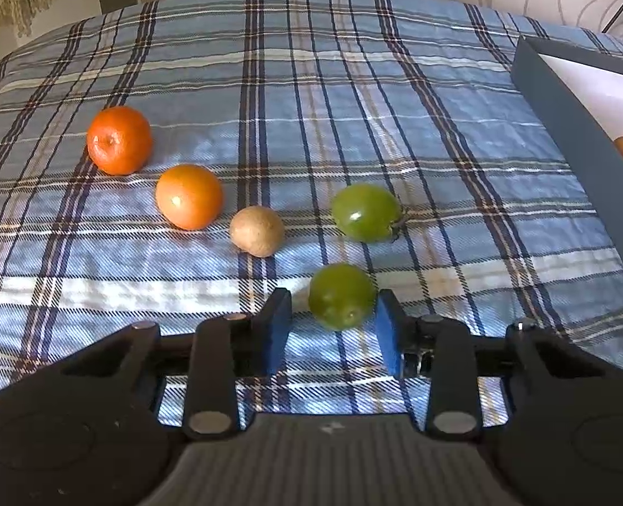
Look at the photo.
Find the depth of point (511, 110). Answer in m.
Around 0.271m.

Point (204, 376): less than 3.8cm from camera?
No.

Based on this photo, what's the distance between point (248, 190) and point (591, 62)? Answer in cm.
Best guess: 32.3cm.

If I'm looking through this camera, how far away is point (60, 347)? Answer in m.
I'd estimate 0.155m.

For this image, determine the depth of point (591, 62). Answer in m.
That's 0.283m.

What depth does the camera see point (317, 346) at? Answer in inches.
Depth: 6.4in.

